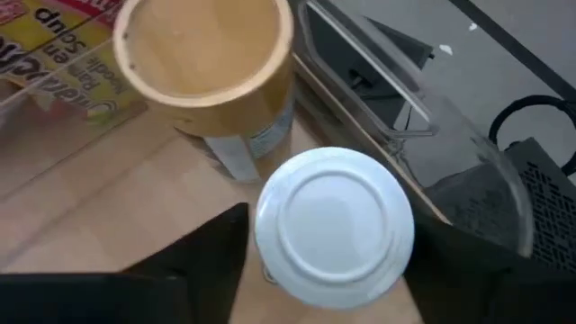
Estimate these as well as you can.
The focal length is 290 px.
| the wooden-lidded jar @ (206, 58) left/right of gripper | Left. |
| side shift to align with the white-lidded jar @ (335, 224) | Right 3 millimeters. |
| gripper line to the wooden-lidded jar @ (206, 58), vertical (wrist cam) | Up 54 millimeters. |
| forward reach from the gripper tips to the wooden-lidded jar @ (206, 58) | 11 millimeters. |
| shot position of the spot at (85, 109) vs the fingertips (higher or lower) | Higher. |
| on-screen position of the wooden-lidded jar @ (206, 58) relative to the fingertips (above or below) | Above. |
